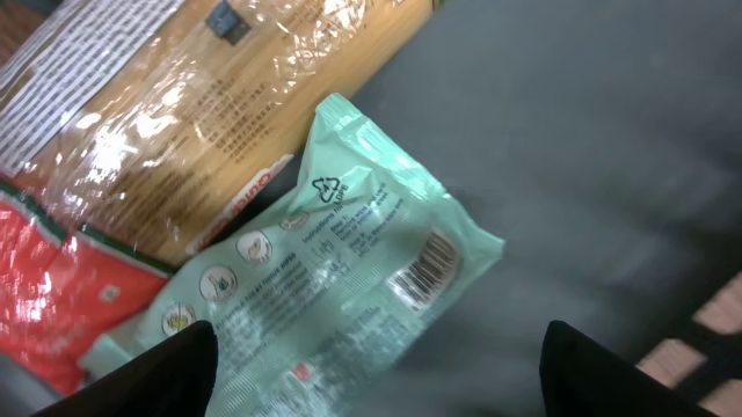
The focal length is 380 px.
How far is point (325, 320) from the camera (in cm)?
13.1
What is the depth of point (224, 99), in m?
0.12
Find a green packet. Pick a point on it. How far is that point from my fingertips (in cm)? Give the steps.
Where the fingertips would meet: pixel (368, 342), depth ≈ 9.5 cm
Green packet: pixel (328, 283), depth ≈ 12.9 cm
Ahead = object depth − fingertip depth = 12.9 − 9.5 = 3.4 cm
Right of the fingertips ≈ -1.4 cm
Down from the fingertips ≈ -0.8 cm
Straight-line distance = √(ahead² + right² + down²) = √(3.4² + (-1.4)² + (-0.8)²) = 3.8 cm
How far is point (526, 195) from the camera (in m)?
0.15
